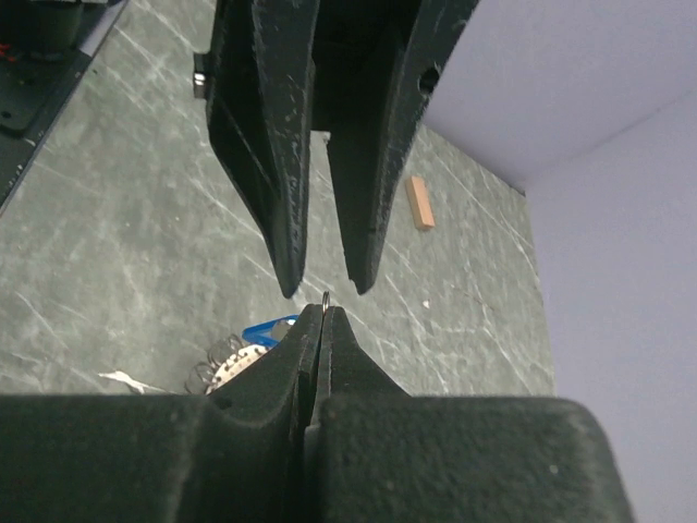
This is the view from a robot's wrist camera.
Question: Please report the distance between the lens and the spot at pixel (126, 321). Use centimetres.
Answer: About 36.1 cm from the camera.

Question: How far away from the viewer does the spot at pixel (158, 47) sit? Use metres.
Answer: I'd estimate 0.488 m.

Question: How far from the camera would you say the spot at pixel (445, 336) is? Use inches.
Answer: Approximately 23.3 in.

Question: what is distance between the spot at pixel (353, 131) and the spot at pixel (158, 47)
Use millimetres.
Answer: Straight line: 413 mm.

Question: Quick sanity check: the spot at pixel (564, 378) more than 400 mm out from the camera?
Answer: yes

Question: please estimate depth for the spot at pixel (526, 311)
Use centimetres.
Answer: Roughly 73.8 cm from the viewpoint.

